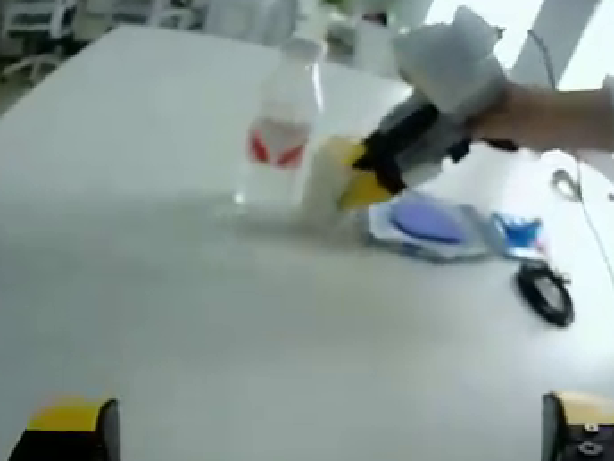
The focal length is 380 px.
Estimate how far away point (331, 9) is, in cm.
321.2
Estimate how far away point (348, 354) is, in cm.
27.5
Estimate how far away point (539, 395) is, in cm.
29.7
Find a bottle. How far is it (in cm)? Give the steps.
Location: (290, 109)
Opposite edges: (253, 117), (310, 133)
Size in the image = √((310 - 253)² + (133 - 117)²) = 59 px
True size ≈ 5.0 cm
Distance = focal length · true size / size in the image = 380 · 5.0 / 59 = 32.2 cm
